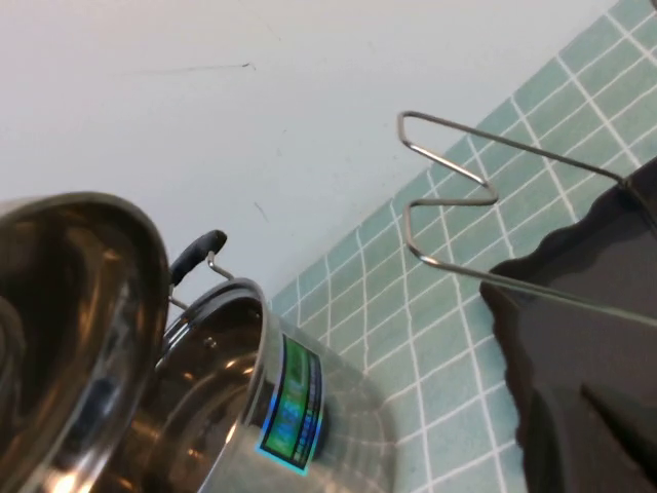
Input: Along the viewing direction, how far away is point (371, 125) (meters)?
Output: 0.61 metres
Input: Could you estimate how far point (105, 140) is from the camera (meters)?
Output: 0.62 metres
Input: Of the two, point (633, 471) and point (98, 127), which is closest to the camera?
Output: point (633, 471)
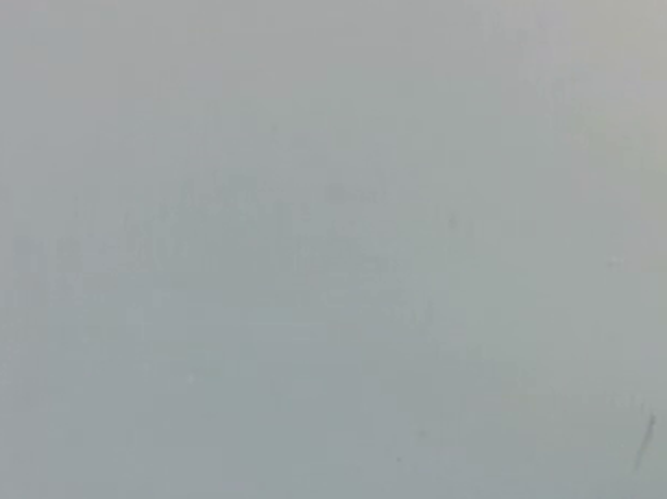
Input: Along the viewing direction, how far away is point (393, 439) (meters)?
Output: 0.63 metres
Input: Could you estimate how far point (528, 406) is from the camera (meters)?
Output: 0.64 metres
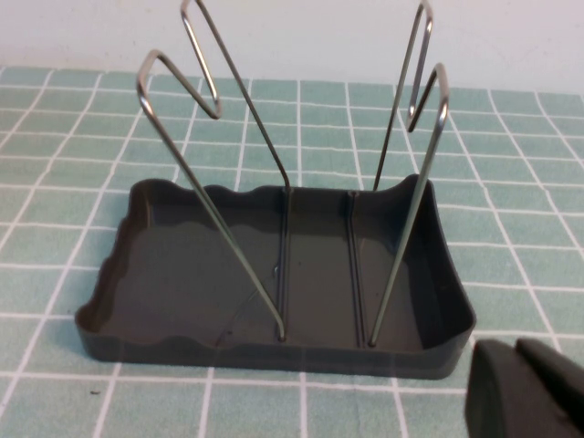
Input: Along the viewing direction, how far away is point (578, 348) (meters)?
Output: 0.33 metres
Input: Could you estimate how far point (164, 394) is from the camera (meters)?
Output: 0.29 metres
